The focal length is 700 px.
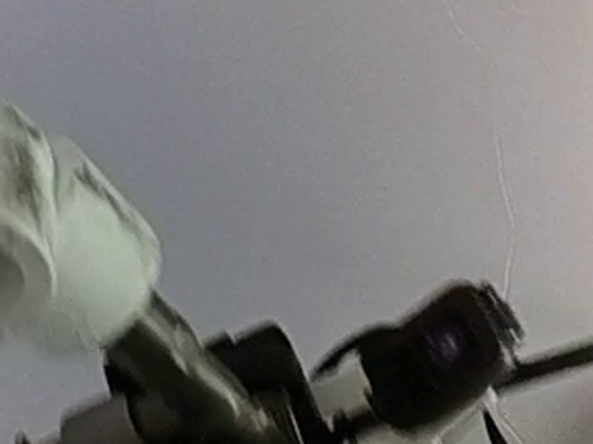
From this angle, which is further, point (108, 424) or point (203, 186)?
point (203, 186)

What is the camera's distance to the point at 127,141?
0.714 m

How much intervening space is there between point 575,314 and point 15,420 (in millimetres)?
648

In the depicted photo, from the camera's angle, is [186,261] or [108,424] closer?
[108,424]

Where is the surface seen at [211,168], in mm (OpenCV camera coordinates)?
(-87, -55, 720)

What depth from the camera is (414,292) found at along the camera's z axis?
0.745 meters

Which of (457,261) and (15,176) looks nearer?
(15,176)

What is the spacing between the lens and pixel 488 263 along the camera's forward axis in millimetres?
745

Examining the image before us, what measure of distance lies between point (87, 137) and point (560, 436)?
639 mm

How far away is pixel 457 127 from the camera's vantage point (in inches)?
28.63

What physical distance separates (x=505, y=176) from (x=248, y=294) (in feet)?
0.986

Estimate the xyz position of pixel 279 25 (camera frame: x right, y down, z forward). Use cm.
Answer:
(-1.4, -20.1, 70.7)

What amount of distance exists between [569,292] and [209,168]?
1.381 ft

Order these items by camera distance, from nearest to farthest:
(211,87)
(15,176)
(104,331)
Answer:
(15,176) → (104,331) → (211,87)

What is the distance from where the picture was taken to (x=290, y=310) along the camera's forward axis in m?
0.741

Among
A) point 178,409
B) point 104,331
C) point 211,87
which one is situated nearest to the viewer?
point 104,331

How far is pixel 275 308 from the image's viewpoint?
74.0cm

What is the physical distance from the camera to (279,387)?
234mm

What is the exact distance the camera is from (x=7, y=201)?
97 millimetres

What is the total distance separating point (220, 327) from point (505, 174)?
1.131ft

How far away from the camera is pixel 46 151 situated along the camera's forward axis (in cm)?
11.0

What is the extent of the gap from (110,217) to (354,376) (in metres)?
0.150

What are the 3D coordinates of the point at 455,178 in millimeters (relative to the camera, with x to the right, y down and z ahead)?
(169, -45, 734)
